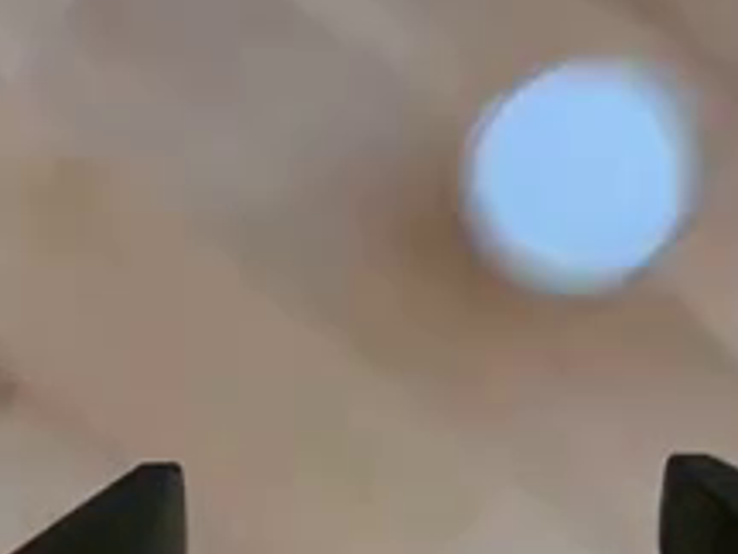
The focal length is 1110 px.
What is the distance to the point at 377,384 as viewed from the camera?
20.5 cm

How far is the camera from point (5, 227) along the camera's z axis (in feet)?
0.683

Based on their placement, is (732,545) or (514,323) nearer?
(732,545)

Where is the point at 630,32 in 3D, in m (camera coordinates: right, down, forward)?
(0.044, -0.041, 0.192)

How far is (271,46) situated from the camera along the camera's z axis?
0.650ft

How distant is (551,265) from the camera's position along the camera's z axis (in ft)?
0.457

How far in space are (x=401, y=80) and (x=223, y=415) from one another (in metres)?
0.070

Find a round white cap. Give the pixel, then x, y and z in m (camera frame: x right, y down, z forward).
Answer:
(585, 172), at (0.026, -0.013, 0.137)

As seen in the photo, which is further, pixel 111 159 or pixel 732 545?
pixel 111 159

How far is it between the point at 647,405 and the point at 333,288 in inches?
2.38

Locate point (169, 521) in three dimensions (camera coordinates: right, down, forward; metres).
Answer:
(-0.017, 0.021, 0.093)

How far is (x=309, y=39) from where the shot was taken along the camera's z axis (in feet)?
0.648

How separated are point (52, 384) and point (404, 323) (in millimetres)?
69

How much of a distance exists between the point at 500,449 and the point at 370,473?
25 mm

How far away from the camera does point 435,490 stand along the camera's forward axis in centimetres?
20.7

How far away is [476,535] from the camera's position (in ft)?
0.682

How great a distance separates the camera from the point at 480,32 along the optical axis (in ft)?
0.638
